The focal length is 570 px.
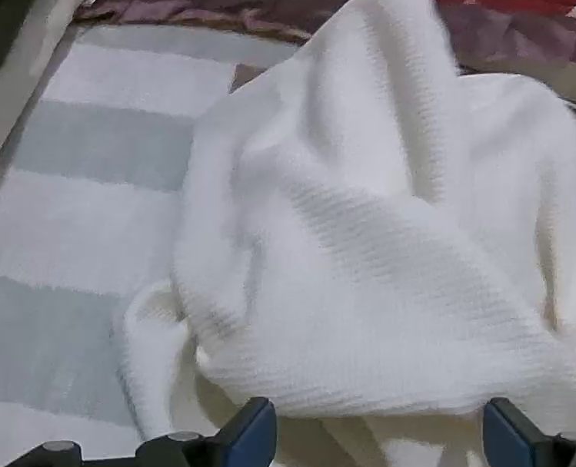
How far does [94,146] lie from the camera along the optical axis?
326mm

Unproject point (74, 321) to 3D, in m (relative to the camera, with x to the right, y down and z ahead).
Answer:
(-0.099, 0.038, 0.255)

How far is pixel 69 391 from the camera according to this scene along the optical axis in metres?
0.23

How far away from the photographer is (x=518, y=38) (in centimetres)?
40.2

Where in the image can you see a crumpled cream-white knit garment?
(368, 233)

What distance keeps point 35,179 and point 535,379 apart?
10.57 inches

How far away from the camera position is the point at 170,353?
230 mm

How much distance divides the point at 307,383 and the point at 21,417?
0.13m

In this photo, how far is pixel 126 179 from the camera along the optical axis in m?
0.31

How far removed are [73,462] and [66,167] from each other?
24.8 cm

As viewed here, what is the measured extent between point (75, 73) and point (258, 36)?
0.460 feet

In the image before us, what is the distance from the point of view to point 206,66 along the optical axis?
0.40 meters

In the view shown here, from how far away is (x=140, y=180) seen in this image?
1.034 feet

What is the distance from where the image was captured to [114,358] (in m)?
0.25

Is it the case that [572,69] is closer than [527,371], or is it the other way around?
[527,371]

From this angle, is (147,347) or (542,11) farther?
(542,11)

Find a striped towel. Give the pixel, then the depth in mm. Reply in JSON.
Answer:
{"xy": [61, 233], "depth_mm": 285}

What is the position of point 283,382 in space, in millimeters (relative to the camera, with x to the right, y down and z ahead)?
(-2, 46, 178)

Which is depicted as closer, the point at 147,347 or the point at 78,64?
the point at 147,347
